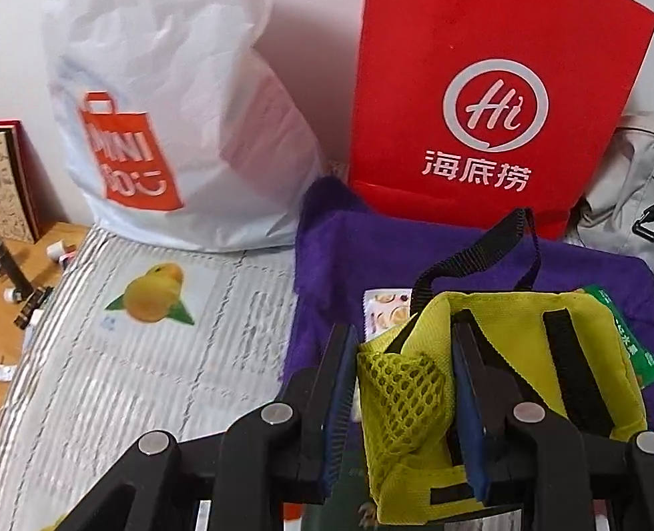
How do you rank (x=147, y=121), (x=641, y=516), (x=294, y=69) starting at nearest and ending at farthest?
(x=641, y=516) → (x=147, y=121) → (x=294, y=69)

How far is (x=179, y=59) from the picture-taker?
212 mm

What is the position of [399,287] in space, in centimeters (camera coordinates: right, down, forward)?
(6.2, 1.9, 35.3)

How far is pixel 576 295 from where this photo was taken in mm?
134

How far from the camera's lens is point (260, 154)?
294mm

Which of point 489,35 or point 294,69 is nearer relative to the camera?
point 489,35

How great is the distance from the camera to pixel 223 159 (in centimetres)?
26.2

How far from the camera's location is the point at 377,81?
0.292 meters

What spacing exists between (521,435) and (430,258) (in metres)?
0.300

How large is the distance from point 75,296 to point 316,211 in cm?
25.0

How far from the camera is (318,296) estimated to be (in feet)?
1.017

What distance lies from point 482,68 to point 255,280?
0.258 meters

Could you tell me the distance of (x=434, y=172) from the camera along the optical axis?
1.133 ft

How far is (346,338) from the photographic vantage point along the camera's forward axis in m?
0.111

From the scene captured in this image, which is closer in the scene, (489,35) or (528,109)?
(489,35)

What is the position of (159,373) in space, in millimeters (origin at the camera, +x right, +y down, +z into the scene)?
(-136, 87, 303)

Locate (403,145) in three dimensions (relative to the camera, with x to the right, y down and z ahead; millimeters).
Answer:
(63, -102, 332)

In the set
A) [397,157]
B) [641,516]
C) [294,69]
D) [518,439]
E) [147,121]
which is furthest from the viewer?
[294,69]

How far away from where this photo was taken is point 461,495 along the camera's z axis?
0.096 metres

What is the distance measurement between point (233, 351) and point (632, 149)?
412 mm

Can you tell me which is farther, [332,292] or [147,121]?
[332,292]

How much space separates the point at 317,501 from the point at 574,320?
0.370 ft

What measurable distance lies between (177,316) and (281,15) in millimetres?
303
